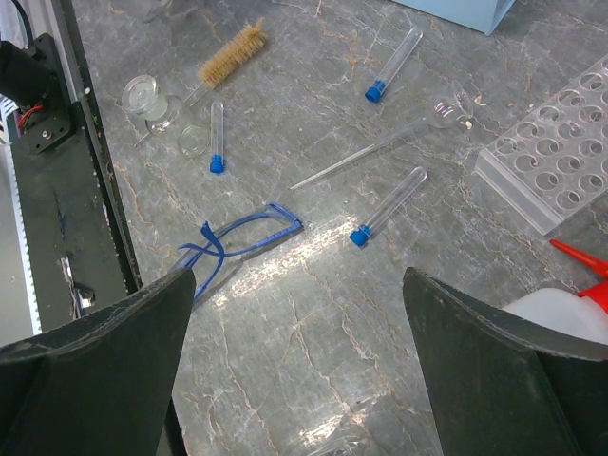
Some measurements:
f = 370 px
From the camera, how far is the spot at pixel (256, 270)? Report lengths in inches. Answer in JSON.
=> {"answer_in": 13.7}
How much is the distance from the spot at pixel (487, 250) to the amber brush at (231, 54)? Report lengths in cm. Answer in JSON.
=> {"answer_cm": 32.7}
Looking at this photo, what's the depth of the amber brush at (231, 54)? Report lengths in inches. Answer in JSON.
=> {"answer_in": 16.0}
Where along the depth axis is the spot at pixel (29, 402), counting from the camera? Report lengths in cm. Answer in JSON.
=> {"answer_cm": 6.0}
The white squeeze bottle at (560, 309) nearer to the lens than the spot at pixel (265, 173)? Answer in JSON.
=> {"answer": true}
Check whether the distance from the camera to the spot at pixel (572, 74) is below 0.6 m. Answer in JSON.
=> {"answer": true}
